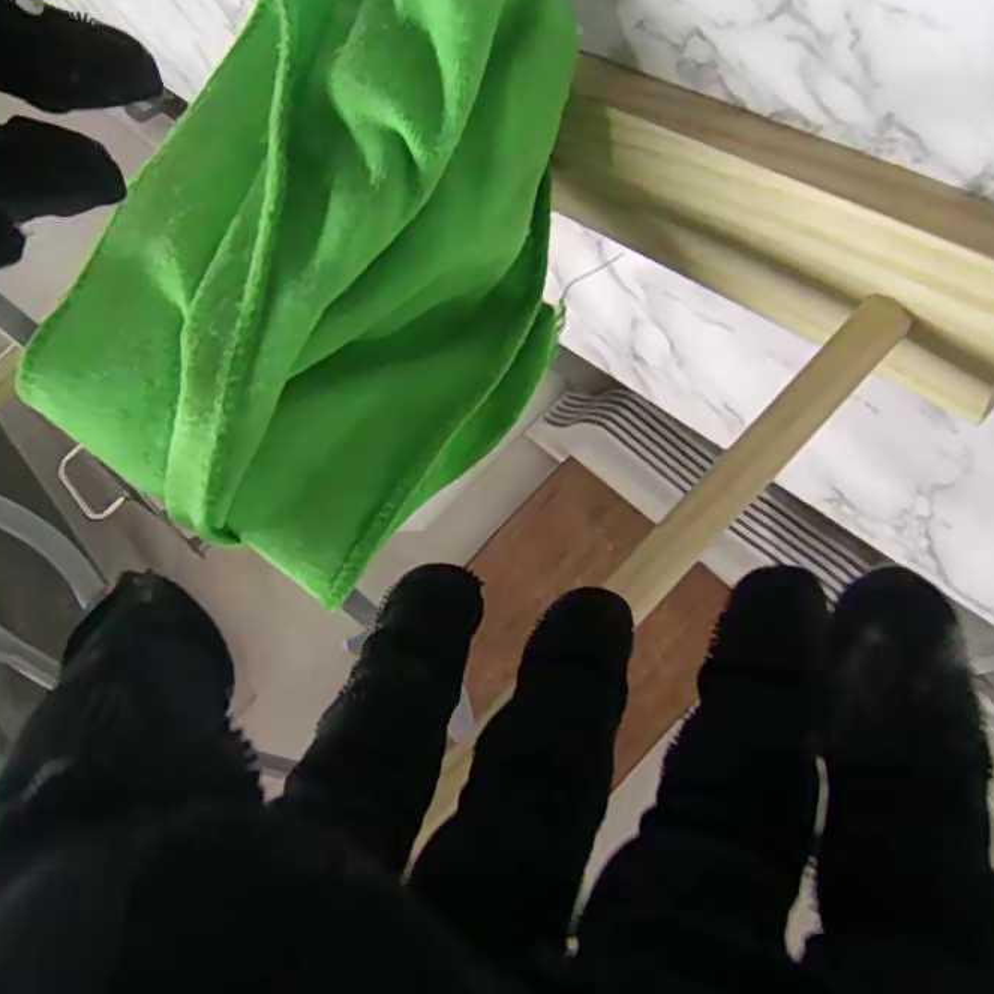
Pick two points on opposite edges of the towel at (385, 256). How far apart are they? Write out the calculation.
Physical size ≈ 14.8 cm
Endpoints: (173, 130), (550, 355)
Size in the image = sqrt((550 - 173)^2 + (355 - 130)^2) = 439 px
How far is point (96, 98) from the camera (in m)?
0.205
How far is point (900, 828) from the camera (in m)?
0.100
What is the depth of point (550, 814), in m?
0.121
